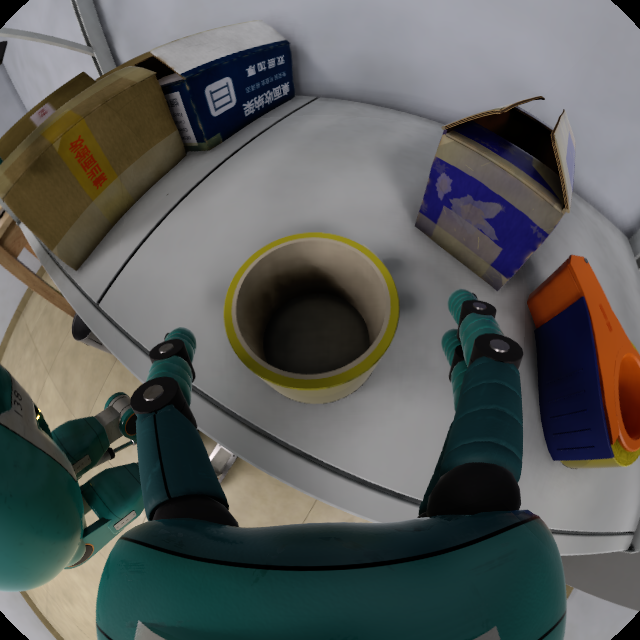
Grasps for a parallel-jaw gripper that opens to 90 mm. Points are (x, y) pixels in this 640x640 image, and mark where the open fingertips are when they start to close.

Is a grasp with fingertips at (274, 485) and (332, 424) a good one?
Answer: No

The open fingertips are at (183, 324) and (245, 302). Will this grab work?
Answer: No

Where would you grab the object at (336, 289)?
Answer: [[224, 337], [273, 329]]

